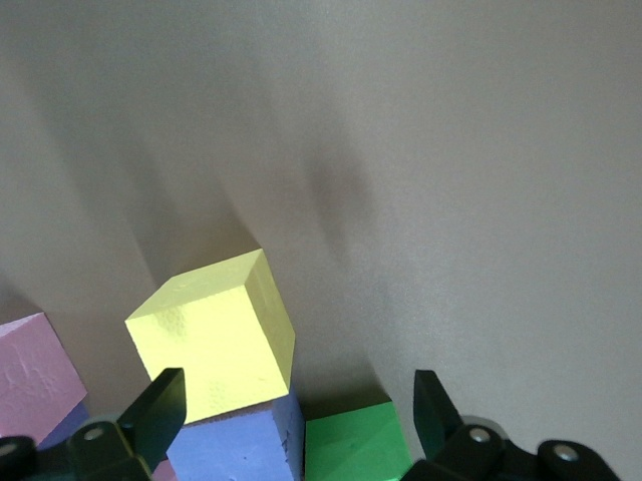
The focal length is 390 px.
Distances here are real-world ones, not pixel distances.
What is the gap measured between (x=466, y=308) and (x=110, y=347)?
226 mm

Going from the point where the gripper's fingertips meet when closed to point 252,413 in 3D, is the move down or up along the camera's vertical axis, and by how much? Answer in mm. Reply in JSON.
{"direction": "down", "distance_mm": 20}

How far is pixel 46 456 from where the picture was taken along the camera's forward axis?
0.103 meters

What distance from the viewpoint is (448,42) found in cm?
20.2

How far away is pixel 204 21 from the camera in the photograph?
0.199 m

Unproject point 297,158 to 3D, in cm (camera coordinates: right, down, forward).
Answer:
(-1.5, -4.8, 21.7)

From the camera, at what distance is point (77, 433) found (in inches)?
4.13

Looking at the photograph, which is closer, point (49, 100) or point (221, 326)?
point (221, 326)

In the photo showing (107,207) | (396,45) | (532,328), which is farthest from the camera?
(532,328)

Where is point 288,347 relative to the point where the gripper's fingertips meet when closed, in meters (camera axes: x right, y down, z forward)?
(-0.009, -0.006, 0.051)

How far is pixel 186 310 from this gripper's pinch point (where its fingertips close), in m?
0.062

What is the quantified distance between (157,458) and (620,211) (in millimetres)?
265

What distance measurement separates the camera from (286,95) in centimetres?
20.8

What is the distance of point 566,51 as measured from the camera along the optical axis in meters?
0.204

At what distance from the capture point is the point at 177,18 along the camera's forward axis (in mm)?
198

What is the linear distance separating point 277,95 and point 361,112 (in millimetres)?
46

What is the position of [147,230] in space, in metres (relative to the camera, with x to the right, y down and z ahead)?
(-0.103, -0.008, 0.227)

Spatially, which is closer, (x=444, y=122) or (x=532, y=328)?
(x=444, y=122)

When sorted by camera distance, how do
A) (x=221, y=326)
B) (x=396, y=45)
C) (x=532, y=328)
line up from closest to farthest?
(x=221, y=326) → (x=396, y=45) → (x=532, y=328)

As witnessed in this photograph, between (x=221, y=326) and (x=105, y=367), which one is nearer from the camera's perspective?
(x=221, y=326)

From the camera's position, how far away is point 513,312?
0.242 m

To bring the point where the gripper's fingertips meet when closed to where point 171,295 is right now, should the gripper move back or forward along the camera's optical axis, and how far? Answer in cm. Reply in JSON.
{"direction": "forward", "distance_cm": 3.0}

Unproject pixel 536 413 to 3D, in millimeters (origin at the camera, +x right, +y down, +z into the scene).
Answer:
(143, 114, 261)

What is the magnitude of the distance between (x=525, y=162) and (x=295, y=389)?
0.197m

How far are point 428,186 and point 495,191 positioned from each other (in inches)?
1.52

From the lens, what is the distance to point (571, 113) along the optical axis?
0.212m

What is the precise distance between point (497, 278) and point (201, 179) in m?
0.185
